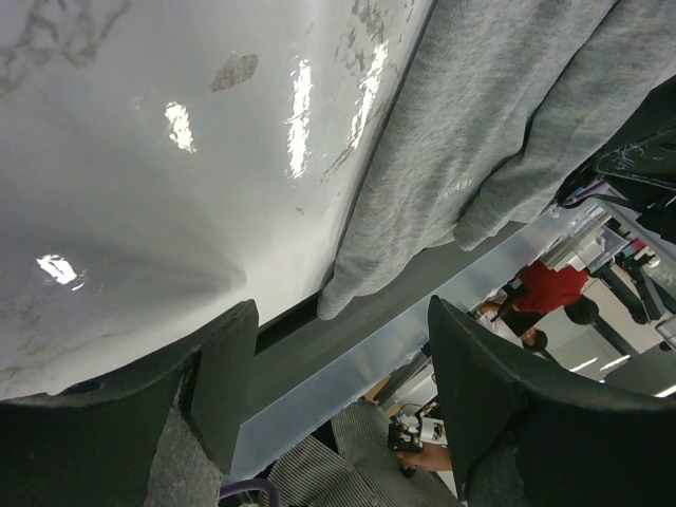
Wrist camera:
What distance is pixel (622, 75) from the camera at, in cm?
It's about 17.8 cm away.

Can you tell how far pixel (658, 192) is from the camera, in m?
Somewhere near 0.401 m.

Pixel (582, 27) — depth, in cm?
About 16.0 cm.

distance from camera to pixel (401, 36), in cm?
10.9 cm from the camera.

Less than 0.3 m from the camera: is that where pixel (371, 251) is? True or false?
True

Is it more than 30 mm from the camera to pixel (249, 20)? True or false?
True

